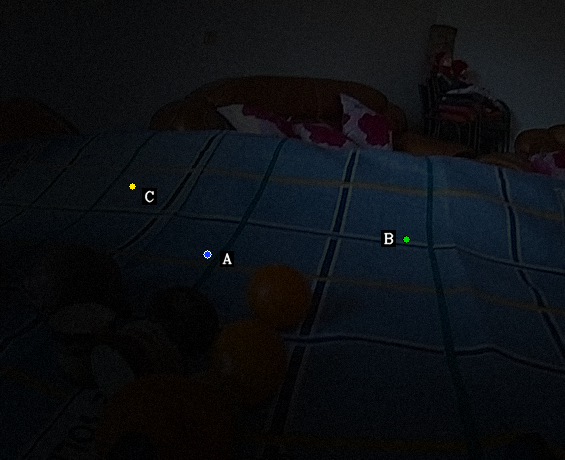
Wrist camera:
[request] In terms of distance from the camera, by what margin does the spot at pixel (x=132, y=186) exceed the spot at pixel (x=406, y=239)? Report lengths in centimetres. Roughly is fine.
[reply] 8 centimetres
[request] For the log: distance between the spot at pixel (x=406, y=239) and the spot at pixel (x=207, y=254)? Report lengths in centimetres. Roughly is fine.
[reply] 16 centimetres
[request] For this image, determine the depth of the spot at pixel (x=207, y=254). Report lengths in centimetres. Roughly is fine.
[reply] 36 centimetres
